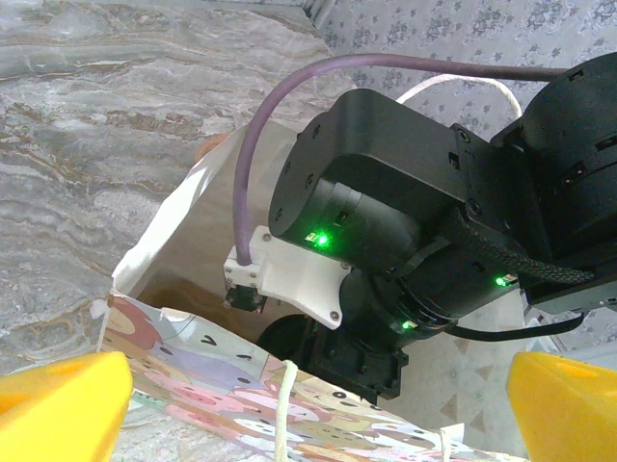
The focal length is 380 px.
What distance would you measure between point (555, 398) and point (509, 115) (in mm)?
690

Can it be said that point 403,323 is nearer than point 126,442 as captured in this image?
Yes

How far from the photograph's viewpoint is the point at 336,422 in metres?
0.196

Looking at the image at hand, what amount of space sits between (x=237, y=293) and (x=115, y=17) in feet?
1.700

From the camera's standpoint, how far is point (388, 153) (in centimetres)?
12.8

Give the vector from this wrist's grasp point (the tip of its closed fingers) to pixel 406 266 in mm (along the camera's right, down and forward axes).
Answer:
(39, -20, 70)

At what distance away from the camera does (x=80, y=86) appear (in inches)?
18.02

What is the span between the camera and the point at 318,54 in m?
0.748

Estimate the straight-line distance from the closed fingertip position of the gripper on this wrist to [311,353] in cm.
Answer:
13.6

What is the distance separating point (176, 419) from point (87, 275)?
0.164m

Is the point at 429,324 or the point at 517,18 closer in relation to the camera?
the point at 429,324

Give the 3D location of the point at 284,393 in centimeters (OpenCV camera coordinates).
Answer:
(-1.2, 6.7, 15.6)

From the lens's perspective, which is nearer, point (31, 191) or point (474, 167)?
point (474, 167)

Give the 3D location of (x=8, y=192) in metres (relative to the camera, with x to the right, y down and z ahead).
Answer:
(-0.300, -0.039, 0.368)

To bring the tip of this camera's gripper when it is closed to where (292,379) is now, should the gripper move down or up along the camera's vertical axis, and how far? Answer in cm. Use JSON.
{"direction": "down", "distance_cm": 2.5}

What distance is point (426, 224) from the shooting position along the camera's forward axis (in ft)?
0.490

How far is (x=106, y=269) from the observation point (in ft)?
1.248

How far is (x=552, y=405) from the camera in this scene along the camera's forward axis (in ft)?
0.252

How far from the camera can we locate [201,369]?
0.184m

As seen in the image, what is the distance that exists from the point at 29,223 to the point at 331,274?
31.9 cm

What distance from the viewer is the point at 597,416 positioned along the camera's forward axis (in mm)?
65

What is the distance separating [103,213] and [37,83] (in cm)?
18.0

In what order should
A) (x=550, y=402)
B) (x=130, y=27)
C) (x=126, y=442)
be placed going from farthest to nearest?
(x=130, y=27), (x=126, y=442), (x=550, y=402)

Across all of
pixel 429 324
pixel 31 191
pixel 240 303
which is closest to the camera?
pixel 429 324

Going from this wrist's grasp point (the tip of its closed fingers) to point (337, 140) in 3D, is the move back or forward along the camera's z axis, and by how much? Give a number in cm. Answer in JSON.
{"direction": "forward", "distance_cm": 3.7}

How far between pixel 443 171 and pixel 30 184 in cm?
41.4

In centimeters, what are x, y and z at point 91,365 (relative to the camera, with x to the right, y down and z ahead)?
(-4.8, 2.9, 8.1)
